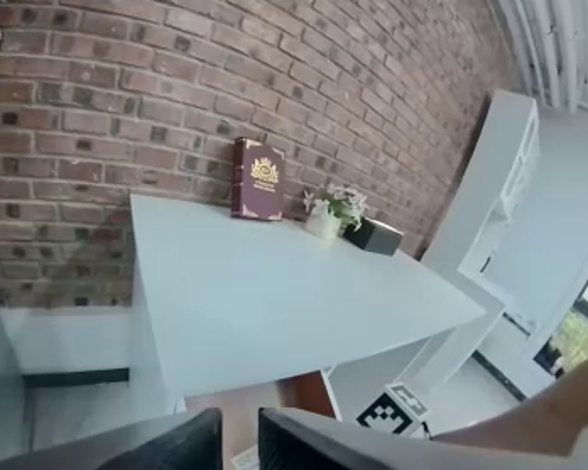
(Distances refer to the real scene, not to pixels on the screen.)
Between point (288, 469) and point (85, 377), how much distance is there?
0.978 metres

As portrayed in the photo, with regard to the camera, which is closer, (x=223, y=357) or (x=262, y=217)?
(x=223, y=357)

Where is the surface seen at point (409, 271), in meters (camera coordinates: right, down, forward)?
(0.435, 0.125, 0.940)

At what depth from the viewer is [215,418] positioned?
84 millimetres

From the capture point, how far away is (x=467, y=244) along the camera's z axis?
148.6 centimetres

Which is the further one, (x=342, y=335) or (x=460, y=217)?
(x=460, y=217)

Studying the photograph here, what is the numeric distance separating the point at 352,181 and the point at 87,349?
117.7cm

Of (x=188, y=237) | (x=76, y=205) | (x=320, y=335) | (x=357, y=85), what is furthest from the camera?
(x=357, y=85)

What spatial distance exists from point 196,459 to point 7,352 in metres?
0.901

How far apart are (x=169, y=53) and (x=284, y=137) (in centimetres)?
41.0

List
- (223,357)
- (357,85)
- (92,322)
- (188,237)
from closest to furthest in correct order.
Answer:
(223,357) → (188,237) → (92,322) → (357,85)

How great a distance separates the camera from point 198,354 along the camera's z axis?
0.215 metres

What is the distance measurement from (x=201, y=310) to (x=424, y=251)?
188.0cm

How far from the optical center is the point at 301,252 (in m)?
0.636

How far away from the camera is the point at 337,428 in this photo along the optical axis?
0.250ft

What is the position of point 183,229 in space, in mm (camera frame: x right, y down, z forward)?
(-228, -17, 499)

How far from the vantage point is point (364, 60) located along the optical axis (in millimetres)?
856

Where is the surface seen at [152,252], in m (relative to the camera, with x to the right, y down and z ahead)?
(-0.221, 0.023, 0.360)

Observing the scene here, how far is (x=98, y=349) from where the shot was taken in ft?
2.046

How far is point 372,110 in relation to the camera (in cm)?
97.9

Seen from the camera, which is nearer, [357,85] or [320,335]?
[320,335]

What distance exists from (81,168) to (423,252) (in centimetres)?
199.2

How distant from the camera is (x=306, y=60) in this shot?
740 millimetres
